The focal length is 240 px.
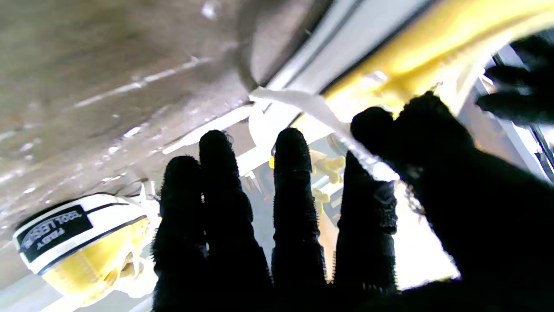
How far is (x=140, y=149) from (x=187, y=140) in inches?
1.72

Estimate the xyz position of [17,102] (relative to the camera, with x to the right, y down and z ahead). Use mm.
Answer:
(-71, -16, 64)

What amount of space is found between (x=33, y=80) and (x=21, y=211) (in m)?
0.124

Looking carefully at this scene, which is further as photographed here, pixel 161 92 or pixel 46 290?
pixel 46 290

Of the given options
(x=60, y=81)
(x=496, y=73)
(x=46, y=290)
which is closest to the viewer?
(x=60, y=81)

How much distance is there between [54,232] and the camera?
14.7 centimetres

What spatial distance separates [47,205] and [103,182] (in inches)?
1.30

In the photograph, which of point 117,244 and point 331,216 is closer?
point 117,244

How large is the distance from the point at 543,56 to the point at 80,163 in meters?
0.332

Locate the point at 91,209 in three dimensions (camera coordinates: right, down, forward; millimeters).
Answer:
(-129, 35, 165)

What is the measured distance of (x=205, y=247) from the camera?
83 millimetres

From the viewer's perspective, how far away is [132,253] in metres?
0.189

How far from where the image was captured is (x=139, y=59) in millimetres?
75

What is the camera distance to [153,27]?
2.59 inches

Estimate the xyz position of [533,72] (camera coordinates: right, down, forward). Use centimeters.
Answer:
(20.9, -7.1, 18.6)

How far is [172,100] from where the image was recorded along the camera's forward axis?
11.3 cm

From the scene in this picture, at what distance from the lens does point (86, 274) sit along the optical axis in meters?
0.154

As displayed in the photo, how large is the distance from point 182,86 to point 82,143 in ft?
0.168

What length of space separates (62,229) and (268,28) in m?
0.174

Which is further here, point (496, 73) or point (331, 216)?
point (331, 216)

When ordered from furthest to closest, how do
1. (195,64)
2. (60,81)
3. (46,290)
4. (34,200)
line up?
(46,290), (34,200), (195,64), (60,81)

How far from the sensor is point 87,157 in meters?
0.120

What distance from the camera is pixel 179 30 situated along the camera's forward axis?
72 millimetres
